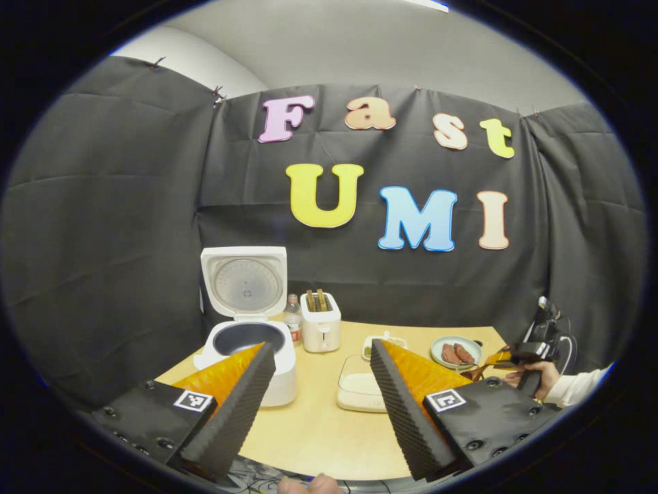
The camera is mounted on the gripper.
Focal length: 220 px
The Euclidean distance from the open rice cooker at pixel [245, 337] to the spot at pixel [280, 189] measures 778 mm.
The spot at pixel [242, 161] lies at a distance from the spot at pixel [214, 236] of about 491 mm.
The open rice cooker at pixel [245, 337] lies at roughly 637 mm from the camera.
The image puts the spot at pixel [469, 174] at a depth of 866 mm.
